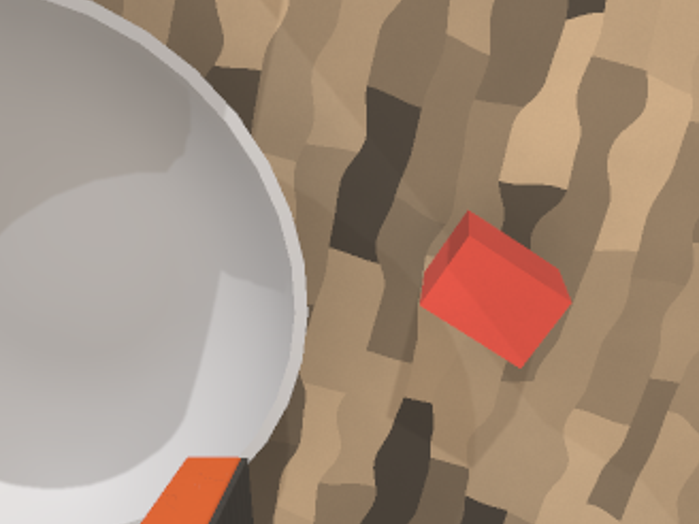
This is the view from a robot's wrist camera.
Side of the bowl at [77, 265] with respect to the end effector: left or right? Should be left.
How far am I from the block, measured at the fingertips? It measures 7.5 centimeters.
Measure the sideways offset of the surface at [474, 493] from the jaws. 0.3 centimeters left, approximately.
